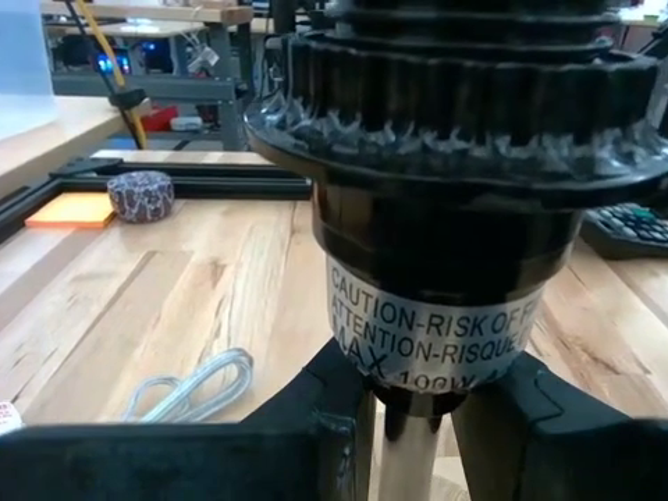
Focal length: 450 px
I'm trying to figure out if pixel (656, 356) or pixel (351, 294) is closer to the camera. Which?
pixel (351, 294)
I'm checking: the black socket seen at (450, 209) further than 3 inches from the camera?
Nope
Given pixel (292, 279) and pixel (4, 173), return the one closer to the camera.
pixel (292, 279)
